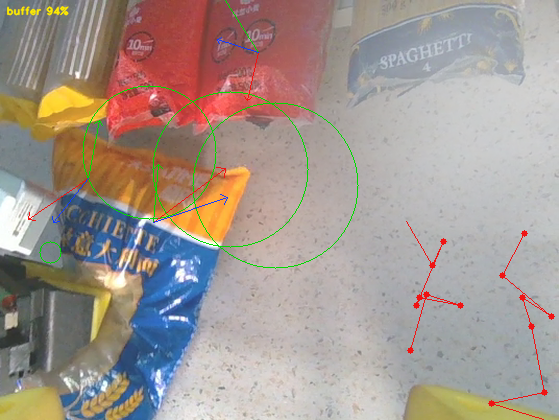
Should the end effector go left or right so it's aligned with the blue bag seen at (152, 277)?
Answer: Left.
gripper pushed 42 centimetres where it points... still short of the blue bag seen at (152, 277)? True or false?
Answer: False.
